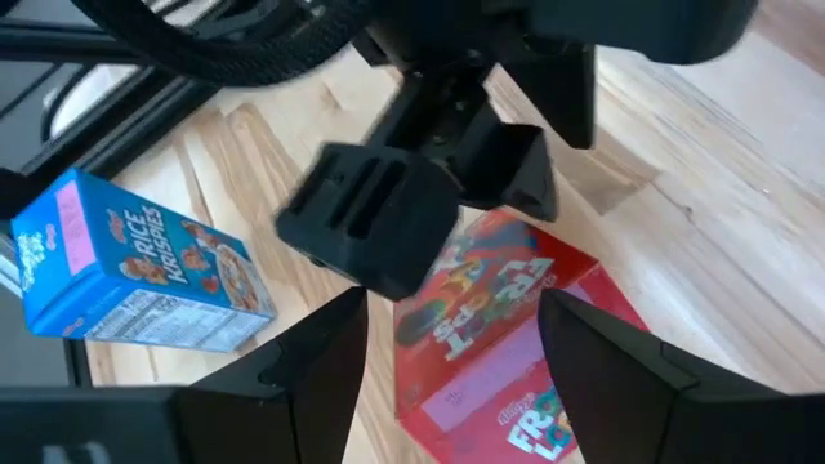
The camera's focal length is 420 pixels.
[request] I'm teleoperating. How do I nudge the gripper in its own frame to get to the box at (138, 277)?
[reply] left: 143 millimeters, then down: 32 millimeters, then forward: 81 millimeters
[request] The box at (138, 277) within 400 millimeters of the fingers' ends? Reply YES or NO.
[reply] YES
